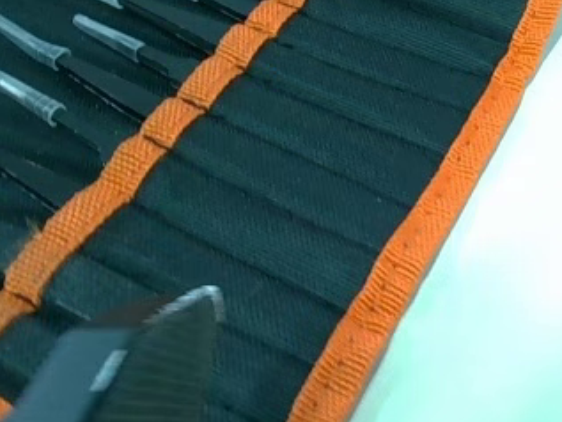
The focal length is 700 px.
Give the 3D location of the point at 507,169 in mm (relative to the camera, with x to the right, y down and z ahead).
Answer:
(52, -10, 155)

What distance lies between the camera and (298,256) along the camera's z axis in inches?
5.76

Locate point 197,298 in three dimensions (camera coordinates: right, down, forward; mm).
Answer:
(-12, 13, 101)

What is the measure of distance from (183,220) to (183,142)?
23 millimetres

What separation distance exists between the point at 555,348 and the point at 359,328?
0.039m

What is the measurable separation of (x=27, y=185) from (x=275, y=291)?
0.212ft

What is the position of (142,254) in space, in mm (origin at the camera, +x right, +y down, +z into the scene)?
(-29, 9, 152)

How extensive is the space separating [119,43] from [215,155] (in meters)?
0.049

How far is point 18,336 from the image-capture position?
0.142 m

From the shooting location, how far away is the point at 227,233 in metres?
0.152

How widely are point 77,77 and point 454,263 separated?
108 millimetres

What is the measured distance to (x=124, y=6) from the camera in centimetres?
20.2

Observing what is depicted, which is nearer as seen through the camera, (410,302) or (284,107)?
(410,302)

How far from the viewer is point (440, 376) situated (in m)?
0.126

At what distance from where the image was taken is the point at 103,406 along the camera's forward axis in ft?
0.221

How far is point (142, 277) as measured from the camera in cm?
14.8

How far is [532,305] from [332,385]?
0.143 feet

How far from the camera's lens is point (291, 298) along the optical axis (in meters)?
0.140

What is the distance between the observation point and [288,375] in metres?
0.131

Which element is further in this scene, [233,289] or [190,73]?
[190,73]
